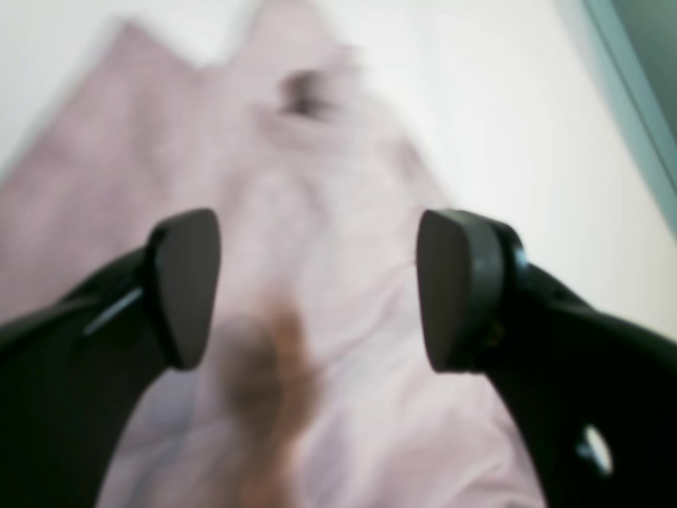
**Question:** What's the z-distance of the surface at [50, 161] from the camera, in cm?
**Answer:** ~14.4 cm

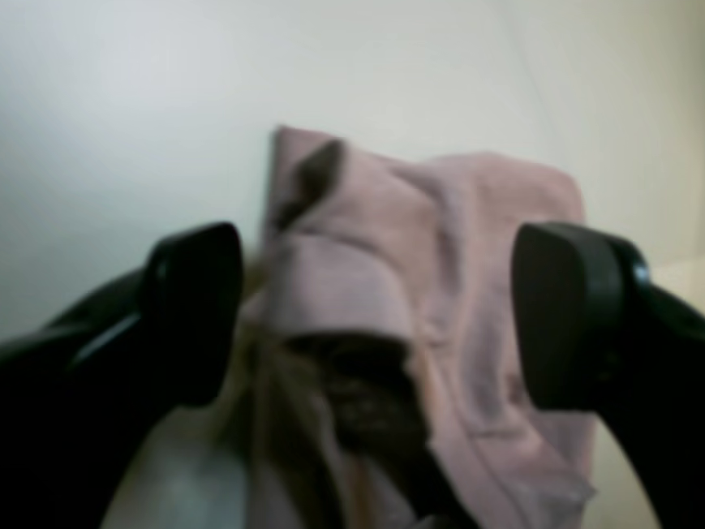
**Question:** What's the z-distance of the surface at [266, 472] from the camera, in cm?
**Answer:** ~16.8 cm

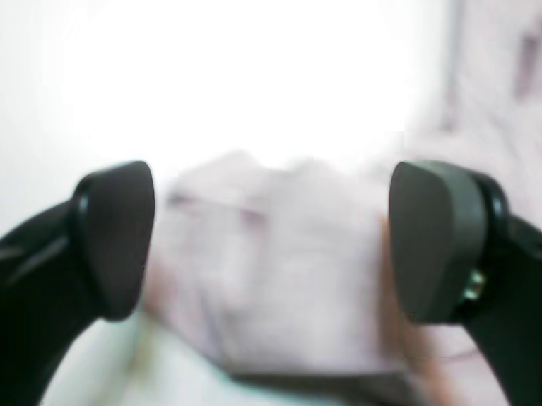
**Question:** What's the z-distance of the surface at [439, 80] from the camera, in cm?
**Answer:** ~22.5 cm

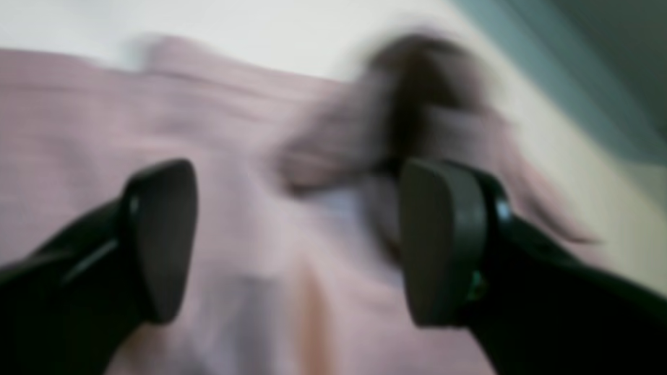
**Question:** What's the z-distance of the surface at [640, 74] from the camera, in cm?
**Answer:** ~49.7 cm

